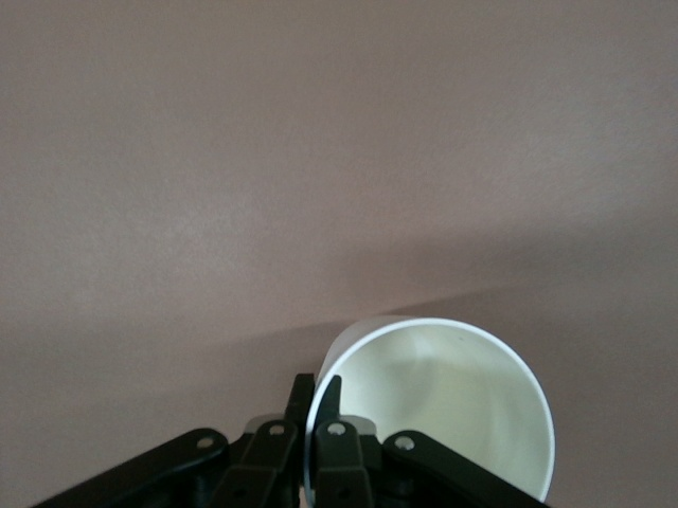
[INFO] estimated depth of point (171, 42): 9 inches
[INFO] point (589, 205) range from camera: 9 inches
[INFO] depth reading for point (51, 222): 9 inches
[INFO] point (31, 277) depth from viewpoint: 9 inches
[INFO] measured distance point (51, 222) to point (496, 302): 10 inches
